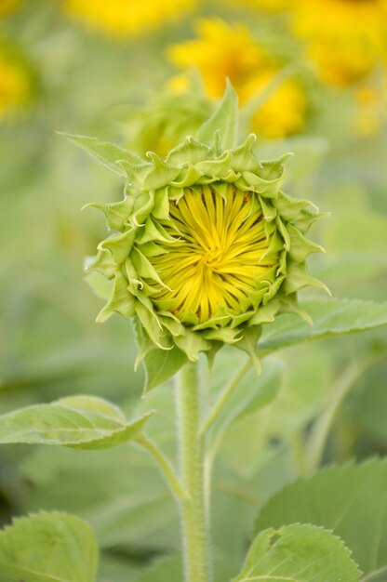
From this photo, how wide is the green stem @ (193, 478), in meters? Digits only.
0.007
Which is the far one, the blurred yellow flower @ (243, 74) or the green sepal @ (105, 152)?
blurred yellow flower
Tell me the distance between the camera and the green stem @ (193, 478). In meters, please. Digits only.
0.526
